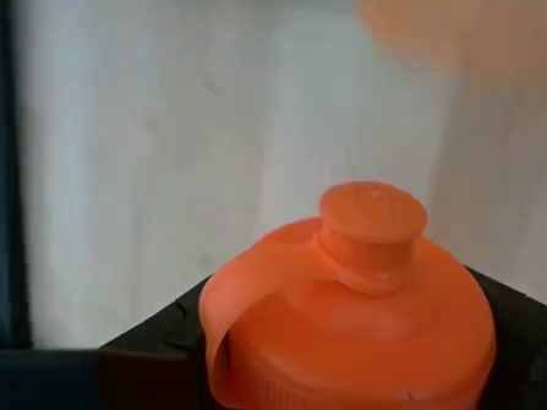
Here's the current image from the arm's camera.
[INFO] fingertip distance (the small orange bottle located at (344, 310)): 38 millimeters.
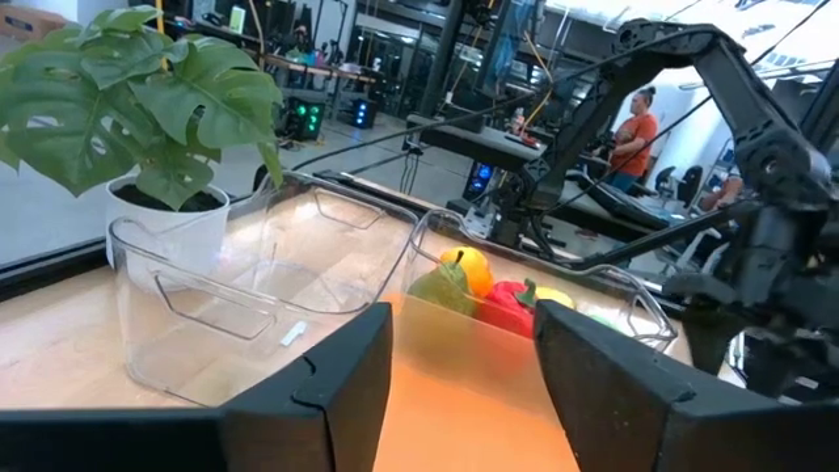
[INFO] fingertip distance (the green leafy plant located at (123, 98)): 287 millimeters.
